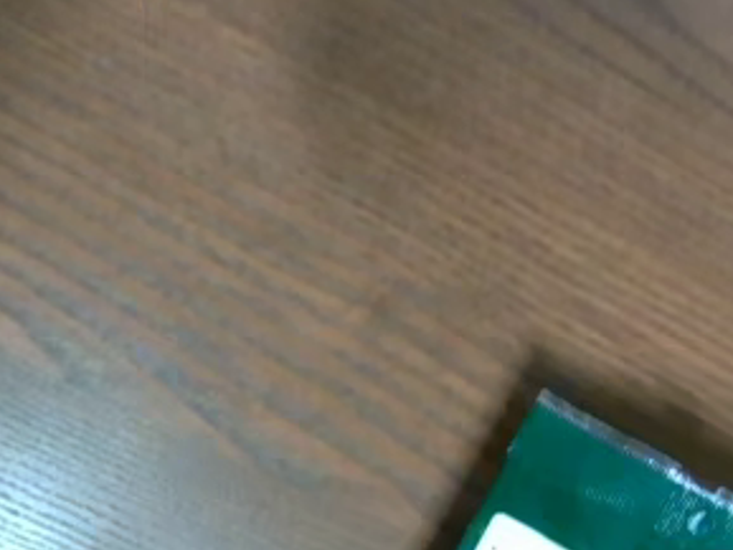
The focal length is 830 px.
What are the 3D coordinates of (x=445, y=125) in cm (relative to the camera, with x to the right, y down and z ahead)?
(2.9, -5.6, 31.6)

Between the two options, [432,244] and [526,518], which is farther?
[432,244]

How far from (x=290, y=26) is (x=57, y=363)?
150 millimetres

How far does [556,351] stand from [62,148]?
20.0 centimetres

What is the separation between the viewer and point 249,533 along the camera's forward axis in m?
0.303

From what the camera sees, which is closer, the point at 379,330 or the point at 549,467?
the point at 549,467

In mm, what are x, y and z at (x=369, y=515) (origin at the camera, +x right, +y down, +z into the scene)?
(1, 91, 310)

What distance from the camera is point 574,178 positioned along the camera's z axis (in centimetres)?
32.4

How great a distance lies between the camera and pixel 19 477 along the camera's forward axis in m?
0.289

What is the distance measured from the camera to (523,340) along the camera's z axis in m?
0.321

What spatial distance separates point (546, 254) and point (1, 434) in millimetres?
214

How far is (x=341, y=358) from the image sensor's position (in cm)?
30.9

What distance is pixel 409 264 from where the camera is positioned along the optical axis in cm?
31.3

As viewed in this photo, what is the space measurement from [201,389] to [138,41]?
0.422 ft

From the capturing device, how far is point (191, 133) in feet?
0.984

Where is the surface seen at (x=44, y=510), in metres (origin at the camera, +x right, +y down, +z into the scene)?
(-0.118, 0.086, 0.290)

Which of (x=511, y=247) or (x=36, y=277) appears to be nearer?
(x=36, y=277)

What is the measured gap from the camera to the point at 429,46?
1.034 ft

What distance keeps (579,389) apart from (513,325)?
0.119 ft

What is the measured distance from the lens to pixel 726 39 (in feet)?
1.100

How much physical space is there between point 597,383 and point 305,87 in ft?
0.523
